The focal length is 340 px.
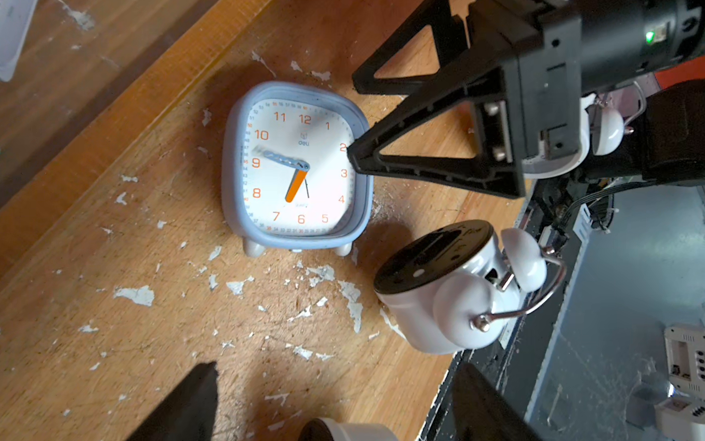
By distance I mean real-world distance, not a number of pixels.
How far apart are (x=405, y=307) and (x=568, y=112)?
12.5cm

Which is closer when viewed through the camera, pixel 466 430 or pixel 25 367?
pixel 466 430

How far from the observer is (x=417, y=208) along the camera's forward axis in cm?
28.9

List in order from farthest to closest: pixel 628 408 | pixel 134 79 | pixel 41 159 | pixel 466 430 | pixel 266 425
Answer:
pixel 628 408
pixel 266 425
pixel 134 79
pixel 41 159
pixel 466 430

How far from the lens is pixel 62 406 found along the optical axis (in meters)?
0.16

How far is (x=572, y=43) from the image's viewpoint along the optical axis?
0.430 ft

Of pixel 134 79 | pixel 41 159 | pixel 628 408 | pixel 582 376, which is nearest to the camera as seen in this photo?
pixel 41 159

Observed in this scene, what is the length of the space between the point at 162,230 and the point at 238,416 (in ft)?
0.37

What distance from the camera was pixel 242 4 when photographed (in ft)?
0.61

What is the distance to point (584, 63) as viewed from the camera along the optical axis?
0.501ft

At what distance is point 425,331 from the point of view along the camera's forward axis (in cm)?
20.5

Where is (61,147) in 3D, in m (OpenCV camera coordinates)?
(-0.145, -0.034, 0.155)

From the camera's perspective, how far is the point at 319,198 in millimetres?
206

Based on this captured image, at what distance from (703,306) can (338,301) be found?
2.506 ft

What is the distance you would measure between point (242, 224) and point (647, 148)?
394mm

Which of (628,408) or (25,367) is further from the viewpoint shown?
(628,408)

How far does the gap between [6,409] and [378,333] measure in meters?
0.21

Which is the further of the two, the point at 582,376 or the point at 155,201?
the point at 582,376

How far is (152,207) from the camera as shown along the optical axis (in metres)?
0.18

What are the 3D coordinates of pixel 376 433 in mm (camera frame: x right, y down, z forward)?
(12, 111, 202)

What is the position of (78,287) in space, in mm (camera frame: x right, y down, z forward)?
(-137, 31, 163)

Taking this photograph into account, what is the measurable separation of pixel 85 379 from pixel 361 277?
0.17 metres

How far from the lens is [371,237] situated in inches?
10.31
